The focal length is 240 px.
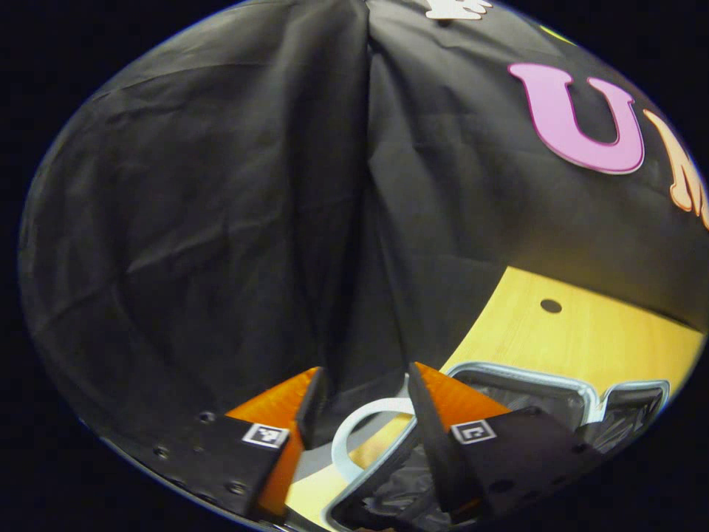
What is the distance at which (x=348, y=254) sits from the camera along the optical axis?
68.4 cm

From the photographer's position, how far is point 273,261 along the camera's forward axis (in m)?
0.538

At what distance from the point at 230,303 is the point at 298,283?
184mm

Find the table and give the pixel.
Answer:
(578, 339)

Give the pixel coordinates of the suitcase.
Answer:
[520, 380]

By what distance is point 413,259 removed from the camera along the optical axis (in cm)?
65.9

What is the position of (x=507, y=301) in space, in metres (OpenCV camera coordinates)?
(0.255, 0.068, 0.333)

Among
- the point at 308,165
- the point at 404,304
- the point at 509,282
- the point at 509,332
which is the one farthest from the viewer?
the point at 404,304

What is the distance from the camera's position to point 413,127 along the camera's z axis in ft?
1.449

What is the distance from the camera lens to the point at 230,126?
38.1 centimetres

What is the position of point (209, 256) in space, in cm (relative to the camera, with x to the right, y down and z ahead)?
(-31.7, -2.4, 44.6)

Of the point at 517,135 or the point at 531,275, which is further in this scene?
the point at 531,275

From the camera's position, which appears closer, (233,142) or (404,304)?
(233,142)

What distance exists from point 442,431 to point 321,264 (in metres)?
0.586

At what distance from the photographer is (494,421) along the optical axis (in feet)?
0.195

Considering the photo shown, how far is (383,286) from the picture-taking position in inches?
29.73

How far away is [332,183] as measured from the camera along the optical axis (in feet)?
1.901

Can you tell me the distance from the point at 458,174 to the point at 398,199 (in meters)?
0.184

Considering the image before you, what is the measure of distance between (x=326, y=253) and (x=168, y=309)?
1.427 ft
